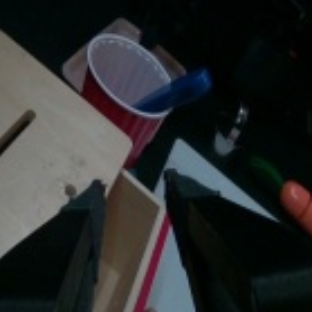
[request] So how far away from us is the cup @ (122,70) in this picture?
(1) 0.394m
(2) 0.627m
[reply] 1
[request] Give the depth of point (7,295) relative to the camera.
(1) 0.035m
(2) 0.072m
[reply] 2
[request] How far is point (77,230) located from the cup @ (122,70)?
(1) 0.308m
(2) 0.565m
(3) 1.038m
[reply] 1
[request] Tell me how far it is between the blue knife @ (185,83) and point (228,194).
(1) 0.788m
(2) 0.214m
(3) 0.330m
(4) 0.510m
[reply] 2
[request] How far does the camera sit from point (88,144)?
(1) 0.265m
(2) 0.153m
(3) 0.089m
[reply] 1
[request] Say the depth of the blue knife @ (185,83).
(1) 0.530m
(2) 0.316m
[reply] 2
